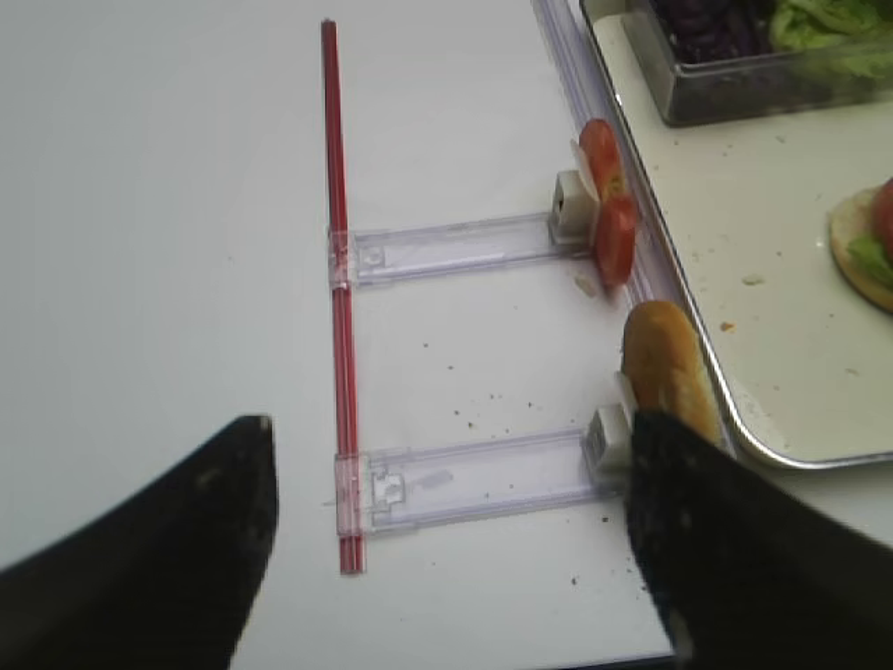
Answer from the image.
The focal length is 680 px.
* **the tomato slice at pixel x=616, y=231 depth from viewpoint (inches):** 13.5
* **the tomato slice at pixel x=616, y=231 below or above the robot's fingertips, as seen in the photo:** above
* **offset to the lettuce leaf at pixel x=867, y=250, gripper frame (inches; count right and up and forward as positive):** (8.7, -1.4, 9.5)
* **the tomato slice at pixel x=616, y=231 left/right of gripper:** right
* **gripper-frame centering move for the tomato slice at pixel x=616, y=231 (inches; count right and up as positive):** (3.4, -0.9)
